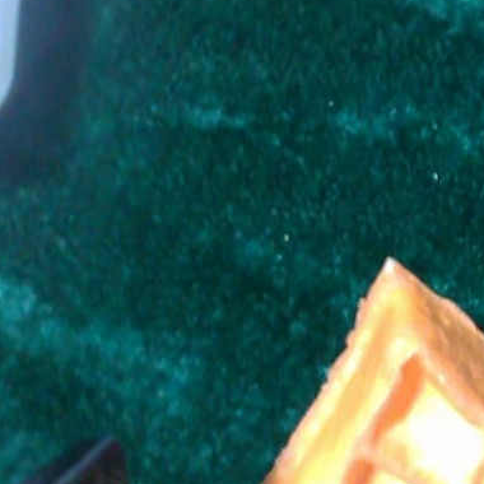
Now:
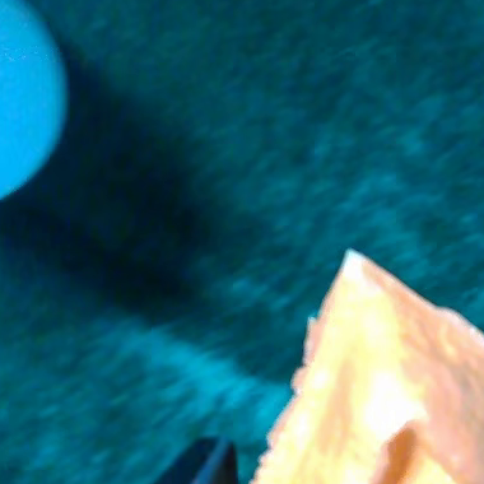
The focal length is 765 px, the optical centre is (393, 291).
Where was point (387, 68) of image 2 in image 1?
out of view
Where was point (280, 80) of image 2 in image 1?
out of view
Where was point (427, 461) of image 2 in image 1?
moved
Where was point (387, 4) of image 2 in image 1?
out of view
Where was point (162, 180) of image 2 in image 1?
out of view
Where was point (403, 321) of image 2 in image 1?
moved
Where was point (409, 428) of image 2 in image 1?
moved
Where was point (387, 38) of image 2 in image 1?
out of view
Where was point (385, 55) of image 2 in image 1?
out of view
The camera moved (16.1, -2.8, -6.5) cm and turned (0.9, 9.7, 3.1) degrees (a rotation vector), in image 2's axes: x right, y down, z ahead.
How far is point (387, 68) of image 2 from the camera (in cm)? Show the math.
In image 1: out of view, so can't triangulate
Depth: about 25.5 cm
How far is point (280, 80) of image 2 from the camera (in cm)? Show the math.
In image 1: out of view, so can't triangulate
Depth: about 24.9 cm
